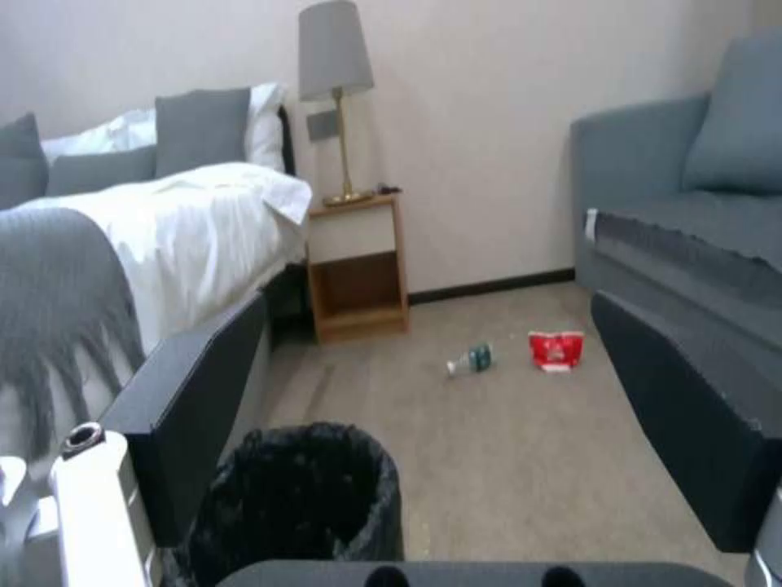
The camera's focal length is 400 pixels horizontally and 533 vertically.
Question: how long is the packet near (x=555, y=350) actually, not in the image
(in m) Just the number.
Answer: 0.15

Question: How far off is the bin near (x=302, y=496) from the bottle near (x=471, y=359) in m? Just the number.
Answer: 0.83

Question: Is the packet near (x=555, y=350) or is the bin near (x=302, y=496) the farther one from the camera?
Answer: packet

